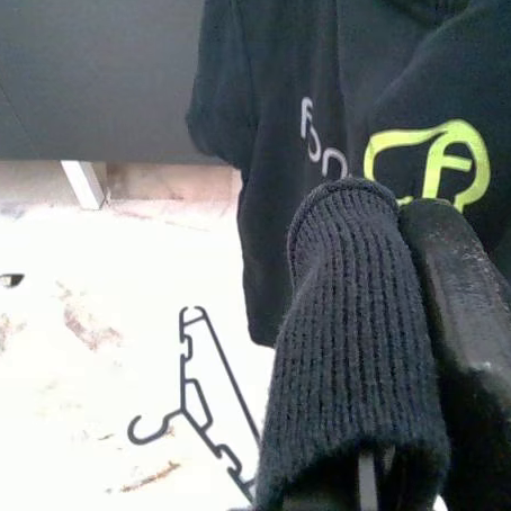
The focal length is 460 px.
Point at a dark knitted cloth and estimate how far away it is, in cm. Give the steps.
Location: (355, 333)
Endpoints: (277, 341), (431, 356)
Size in the image = sqrt((431 - 277)^2 + (356 - 341)^2) = 155 px
True size ≈ 2.0 cm
Depth = focal length * true size / size in the image = 460 * 2.0 / 155 = 5.9 cm
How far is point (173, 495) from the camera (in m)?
0.68
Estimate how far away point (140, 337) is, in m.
0.84
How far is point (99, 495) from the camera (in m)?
0.67
